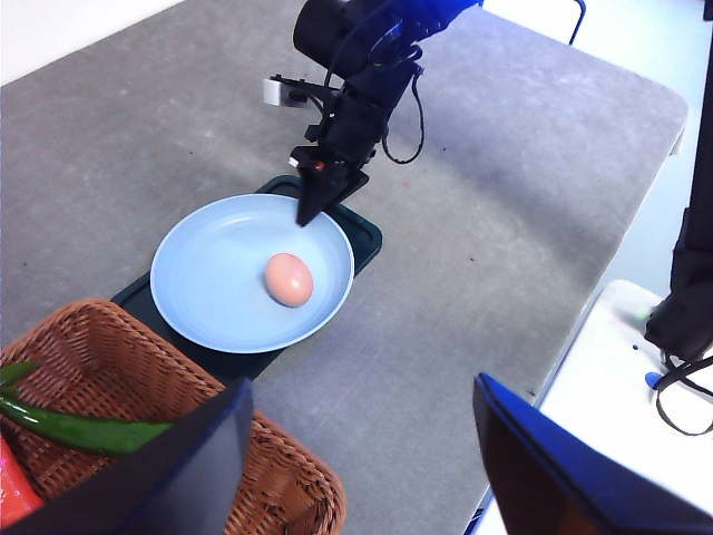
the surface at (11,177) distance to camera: 59.9 cm
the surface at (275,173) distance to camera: 64.0 cm
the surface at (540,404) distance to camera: 48.9 cm
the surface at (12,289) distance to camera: 51.1 cm
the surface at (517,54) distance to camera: 86.0 cm
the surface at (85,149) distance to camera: 63.7 cm
